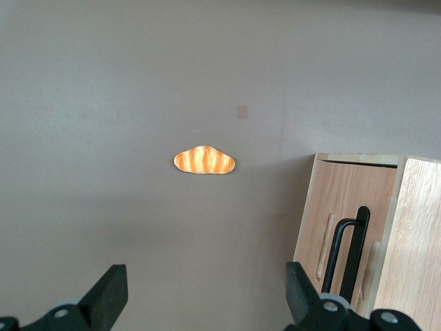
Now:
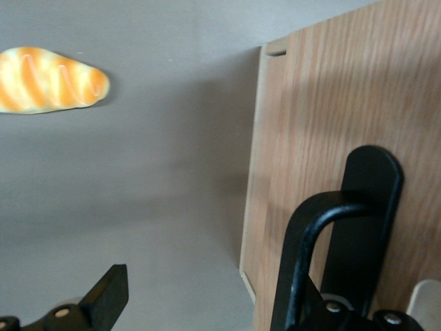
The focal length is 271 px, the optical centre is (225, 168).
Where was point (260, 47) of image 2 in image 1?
[314, 154]
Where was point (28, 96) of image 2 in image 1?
[202, 166]
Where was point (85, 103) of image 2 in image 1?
[223, 172]
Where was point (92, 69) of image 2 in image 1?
[229, 157]
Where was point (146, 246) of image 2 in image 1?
[233, 257]
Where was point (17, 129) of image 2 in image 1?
[189, 180]
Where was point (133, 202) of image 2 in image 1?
[232, 228]
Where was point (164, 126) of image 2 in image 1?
[256, 189]
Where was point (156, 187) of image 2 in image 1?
[246, 222]
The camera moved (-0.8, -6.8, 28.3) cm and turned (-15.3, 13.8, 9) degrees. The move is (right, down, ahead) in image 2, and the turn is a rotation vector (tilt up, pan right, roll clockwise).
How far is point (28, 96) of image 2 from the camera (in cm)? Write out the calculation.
Same point in image 1: (202, 166)
Lens distortion: small
Without the rotation = (202, 166) rotated by (15.3, -13.8, -9) degrees = (125, 99)
Parallax in x = 125 - 28 = 97 px
Pixels from centre = 125 - 225 = -100 px
Depth = (focal length * move right - pixels from centre * move ahead) / parallax = (271 * (-0.8) - (-100) * 28.3) / 97 = (-216.8 - (-2830)) / 97 = 2613.2 / 97 = 26.9 cm
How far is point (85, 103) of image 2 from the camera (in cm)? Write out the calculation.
Same point in image 1: (223, 172)
Lens distortion: small
Without the rotation = (223, 172) rotated by (15.3, -13.8, -9) degrees = (150, 103)
Parallax in x = 150 - 85 = 65 px
Pixels from centre = 150 - 225 = -75 px
Depth = (focal length * move right - pixels from centre * move ahead) / parallax = (271 * (-0.8) - (-75) * 28.3) / 65 = (-216.8 - (-2122.5)) / 65 = 1905.7 / 65 = 29.3 cm
